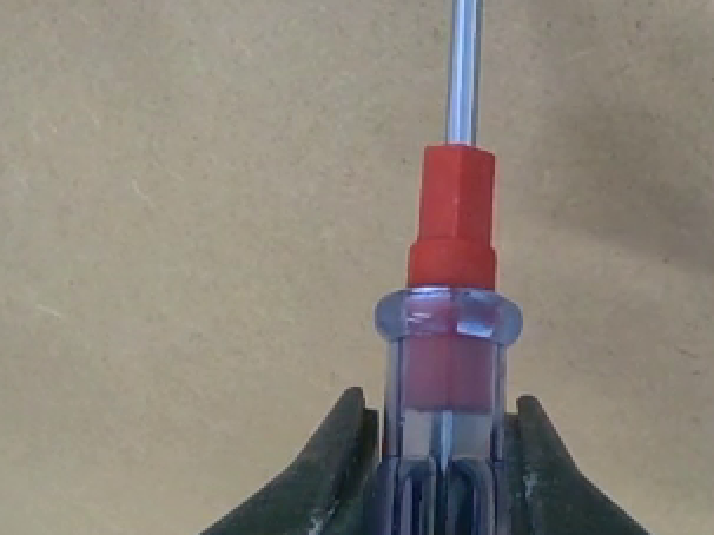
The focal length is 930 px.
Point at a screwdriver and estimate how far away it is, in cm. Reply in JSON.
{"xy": [434, 507], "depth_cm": 11.6}
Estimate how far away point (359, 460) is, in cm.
11.2
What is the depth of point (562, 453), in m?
0.110
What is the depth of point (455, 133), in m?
0.146
